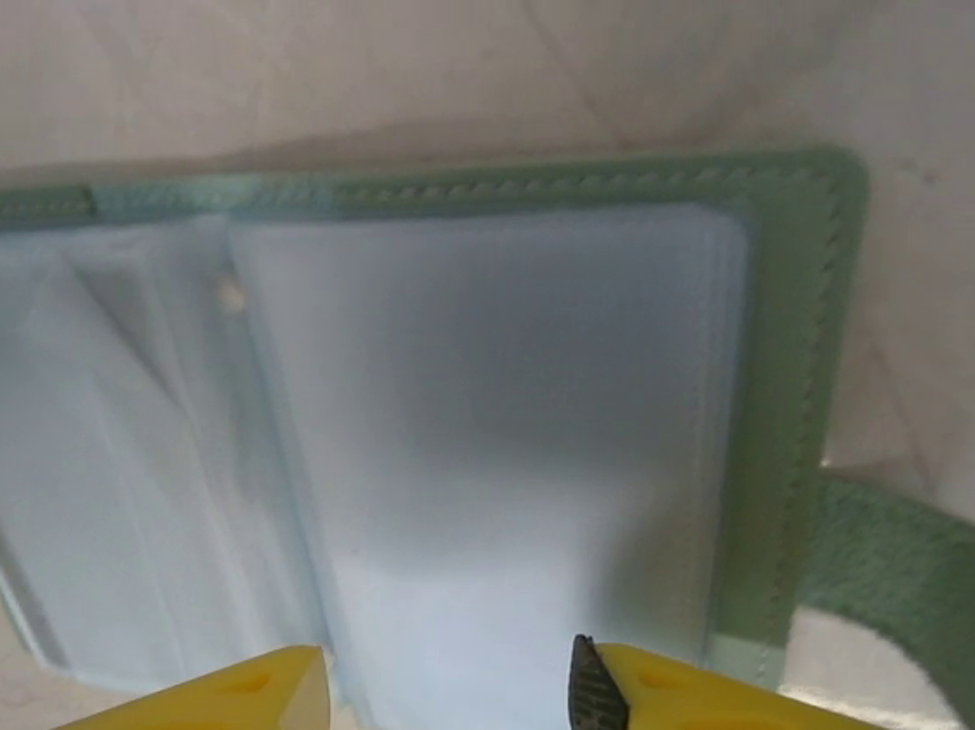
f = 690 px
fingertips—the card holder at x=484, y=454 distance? About 0.031 m.
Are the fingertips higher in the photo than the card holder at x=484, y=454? No.
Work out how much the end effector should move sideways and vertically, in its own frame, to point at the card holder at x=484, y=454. 0.004 m to the right, 0.027 m up.
